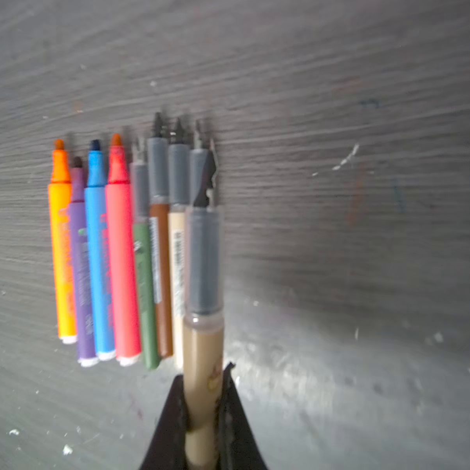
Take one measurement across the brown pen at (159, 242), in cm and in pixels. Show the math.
Real size ≈ 12.3 cm
Endpoints: (156, 113), (163, 357)
Apparent size = √((163 − 156)² + (357 − 113)²) = 244 px
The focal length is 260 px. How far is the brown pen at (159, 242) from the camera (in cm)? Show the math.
Distance from the camera = focal length × real size ÷ apparent size = 260 × 12.3 ÷ 244 = 13.1 cm
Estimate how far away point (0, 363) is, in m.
0.241
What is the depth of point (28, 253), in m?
0.204
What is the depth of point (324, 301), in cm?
11.5
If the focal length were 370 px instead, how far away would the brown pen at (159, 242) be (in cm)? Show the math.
Distance from the camera = focal length × real size ÷ apparent size = 370 × 12.3 ÷ 244 = 18.7 cm
